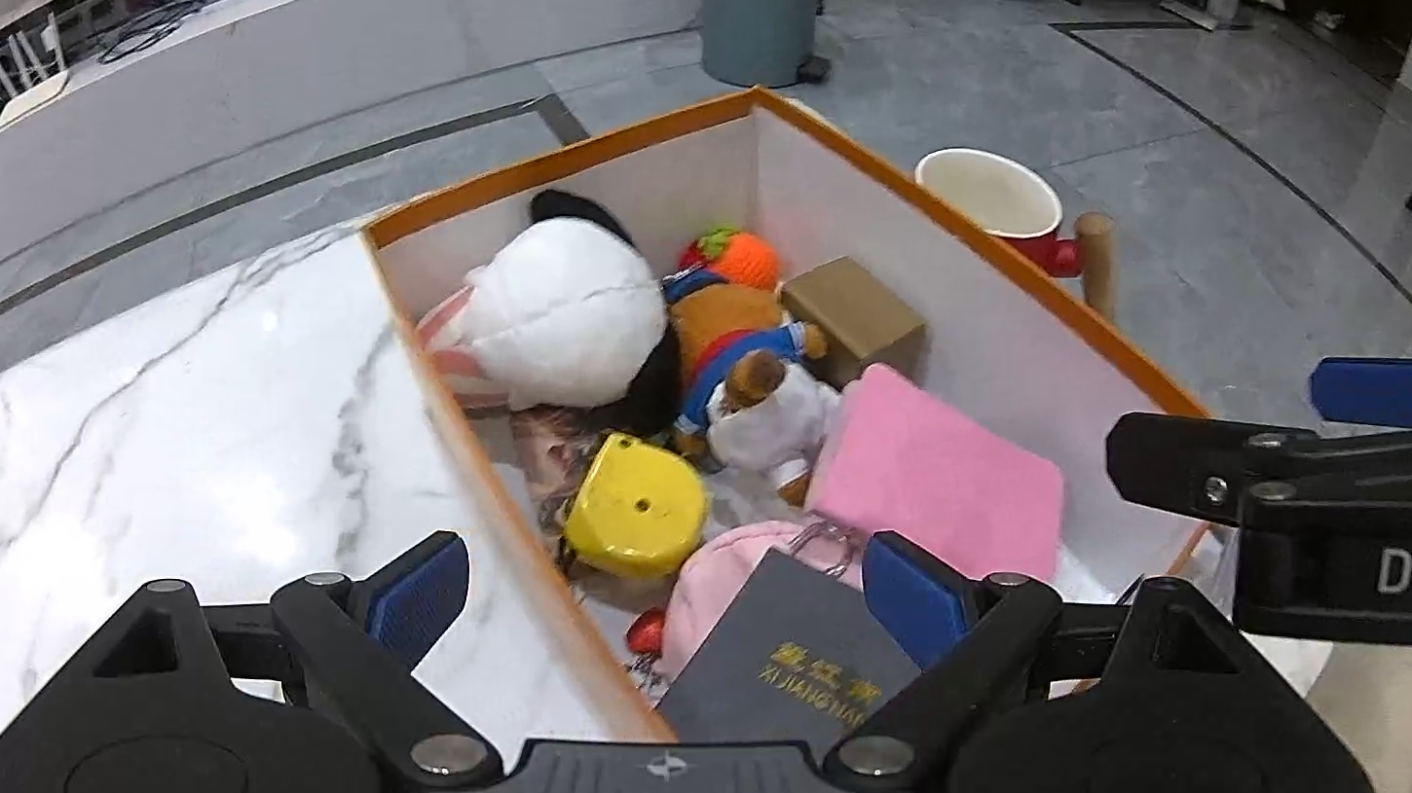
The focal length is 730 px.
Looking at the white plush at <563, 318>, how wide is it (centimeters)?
Roughly 7.0 centimeters.

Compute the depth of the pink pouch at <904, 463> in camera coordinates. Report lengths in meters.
Roughly 0.222 meters.

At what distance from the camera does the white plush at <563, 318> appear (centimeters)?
Roughly 24.6 centimeters.

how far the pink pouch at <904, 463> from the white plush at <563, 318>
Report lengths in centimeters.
Roughly 12.3 centimeters.

